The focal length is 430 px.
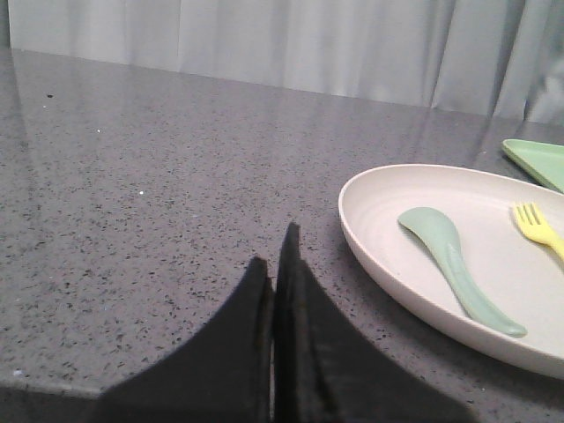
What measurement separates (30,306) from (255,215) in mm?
156

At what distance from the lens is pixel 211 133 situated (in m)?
0.484

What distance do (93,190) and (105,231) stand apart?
0.062 m

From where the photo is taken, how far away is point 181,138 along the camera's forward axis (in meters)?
0.457

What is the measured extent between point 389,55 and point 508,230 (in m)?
0.463

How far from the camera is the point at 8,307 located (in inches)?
8.30

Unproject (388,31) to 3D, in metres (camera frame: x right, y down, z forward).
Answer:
(0.173, -0.263, 0.712)

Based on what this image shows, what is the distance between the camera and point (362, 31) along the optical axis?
716mm

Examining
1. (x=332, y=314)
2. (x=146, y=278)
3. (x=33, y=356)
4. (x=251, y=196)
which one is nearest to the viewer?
(x=332, y=314)

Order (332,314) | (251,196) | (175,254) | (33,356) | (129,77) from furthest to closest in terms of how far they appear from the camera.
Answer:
(129,77) > (251,196) > (175,254) > (33,356) > (332,314)

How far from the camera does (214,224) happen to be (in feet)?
1.000

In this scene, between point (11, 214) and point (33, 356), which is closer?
point (33, 356)

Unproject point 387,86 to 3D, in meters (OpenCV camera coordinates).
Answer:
(0.181, -0.182, 0.751)

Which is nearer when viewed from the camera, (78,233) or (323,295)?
(323,295)

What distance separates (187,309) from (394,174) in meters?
0.216

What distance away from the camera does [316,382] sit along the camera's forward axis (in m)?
0.068

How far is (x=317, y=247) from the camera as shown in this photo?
0.295 metres

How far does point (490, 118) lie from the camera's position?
0.736 meters

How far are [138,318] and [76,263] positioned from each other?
61 millimetres

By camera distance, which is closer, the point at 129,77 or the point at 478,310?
the point at 478,310

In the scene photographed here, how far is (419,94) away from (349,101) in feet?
0.424

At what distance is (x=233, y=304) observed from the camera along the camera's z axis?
0.093 metres

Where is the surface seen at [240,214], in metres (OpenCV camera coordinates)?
(-0.032, 0.017, 0.323)
